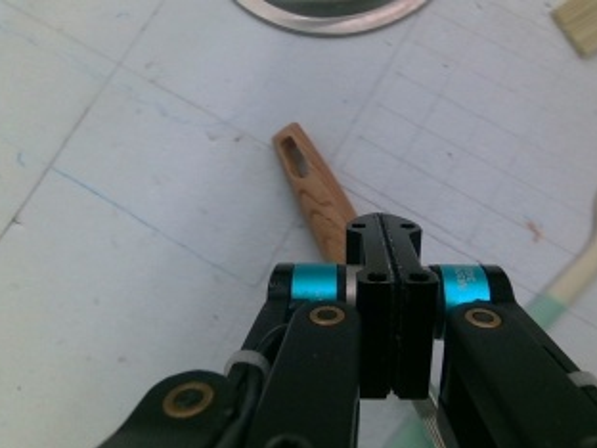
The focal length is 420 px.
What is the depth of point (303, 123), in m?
0.212
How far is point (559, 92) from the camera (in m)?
0.208
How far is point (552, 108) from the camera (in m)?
0.207
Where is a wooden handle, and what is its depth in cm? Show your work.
Location: (326, 205)
Opposite edges: (299, 201), (337, 183)
Apparent span = √((337 - 299)² + (201 - 183)²) = 42 px
Real span ≈ 2.0 cm
Distance from the camera = focal length × real span / apparent span = 420 × 2.0 / 42 = 20.0 cm
